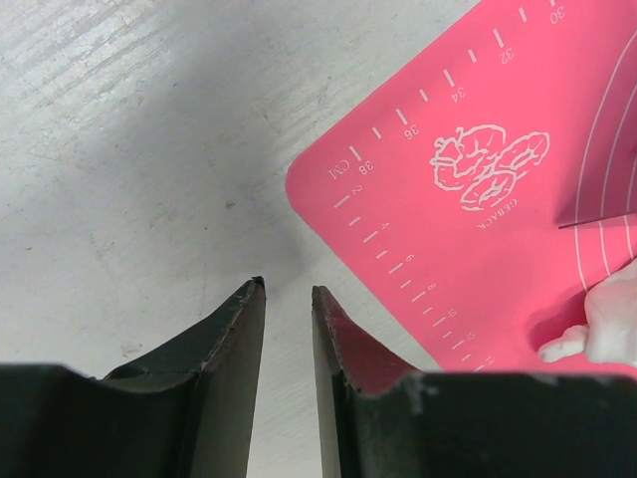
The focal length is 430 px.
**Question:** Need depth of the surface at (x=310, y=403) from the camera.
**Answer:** 7.8 inches

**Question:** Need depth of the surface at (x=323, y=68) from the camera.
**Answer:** 5.2 inches

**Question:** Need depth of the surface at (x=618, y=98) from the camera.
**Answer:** 6.3 inches

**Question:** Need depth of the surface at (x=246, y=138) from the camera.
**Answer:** 5.4 inches

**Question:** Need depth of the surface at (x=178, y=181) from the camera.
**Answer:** 5.4 inches

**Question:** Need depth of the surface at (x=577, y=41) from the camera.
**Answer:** 5.7 inches

